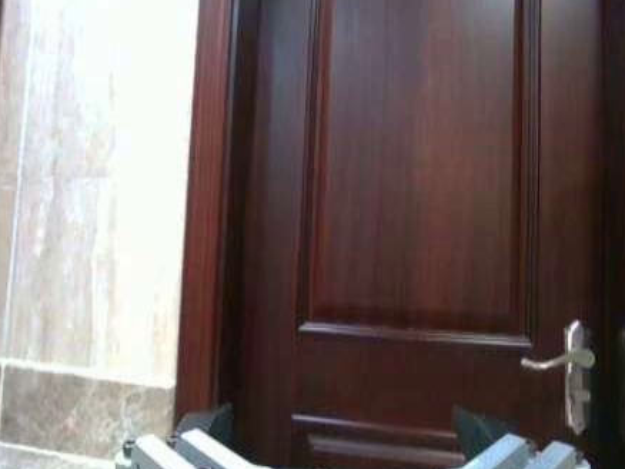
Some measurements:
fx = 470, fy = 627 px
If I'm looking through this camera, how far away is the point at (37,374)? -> 89.6 centimeters.
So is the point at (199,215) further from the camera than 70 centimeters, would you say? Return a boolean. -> True
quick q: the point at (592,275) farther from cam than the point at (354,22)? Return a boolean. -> False
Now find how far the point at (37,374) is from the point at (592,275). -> 105.2 centimeters.
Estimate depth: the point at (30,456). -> 84.1 centimeters.
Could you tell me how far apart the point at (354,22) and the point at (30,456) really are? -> 88.8 centimeters.
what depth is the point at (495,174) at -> 87.9 centimeters.
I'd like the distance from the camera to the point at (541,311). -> 83.1 centimeters.
